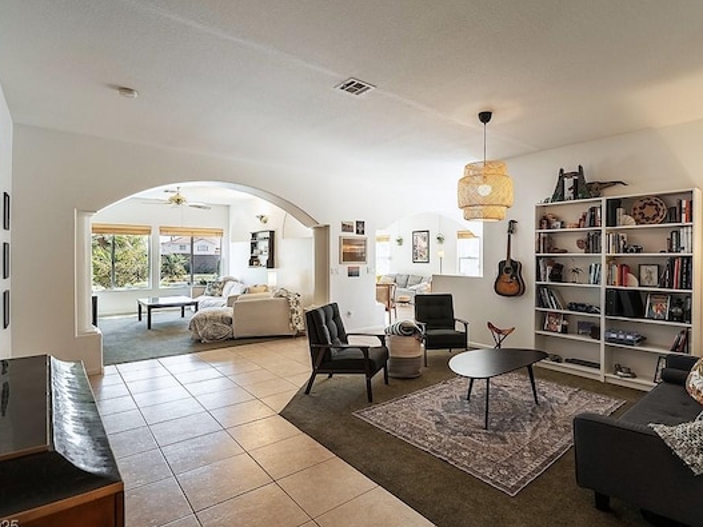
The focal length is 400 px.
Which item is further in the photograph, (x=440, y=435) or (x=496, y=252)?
(x=496, y=252)

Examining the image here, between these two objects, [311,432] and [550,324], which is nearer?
[311,432]

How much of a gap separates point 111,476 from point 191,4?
2.26 meters

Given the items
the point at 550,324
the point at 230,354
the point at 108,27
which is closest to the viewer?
the point at 108,27

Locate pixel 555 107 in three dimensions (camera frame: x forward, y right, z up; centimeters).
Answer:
(347, 181, 138)

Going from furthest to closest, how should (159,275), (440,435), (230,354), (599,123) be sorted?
1. (159,275)
2. (230,354)
3. (599,123)
4. (440,435)

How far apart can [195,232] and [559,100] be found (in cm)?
937

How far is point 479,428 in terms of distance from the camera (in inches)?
124

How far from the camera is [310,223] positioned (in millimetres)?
6661

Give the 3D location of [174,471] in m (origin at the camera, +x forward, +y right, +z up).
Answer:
(2.68, -1.13, -1.33)

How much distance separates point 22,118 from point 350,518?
4.67 m

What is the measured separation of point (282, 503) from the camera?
2313mm

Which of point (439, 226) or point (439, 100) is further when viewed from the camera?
point (439, 226)

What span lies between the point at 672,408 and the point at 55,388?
3472 millimetres

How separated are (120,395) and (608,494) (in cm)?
413

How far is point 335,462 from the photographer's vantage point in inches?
108

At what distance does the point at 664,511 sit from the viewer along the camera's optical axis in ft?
6.22

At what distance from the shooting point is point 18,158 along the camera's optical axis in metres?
4.33

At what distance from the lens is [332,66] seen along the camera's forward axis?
2823 mm

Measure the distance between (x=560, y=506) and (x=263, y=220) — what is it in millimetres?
8150

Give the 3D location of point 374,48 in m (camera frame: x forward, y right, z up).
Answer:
(2.57, 0.15, 1.38)

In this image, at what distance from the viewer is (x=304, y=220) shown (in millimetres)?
6638

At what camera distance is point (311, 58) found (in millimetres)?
2714
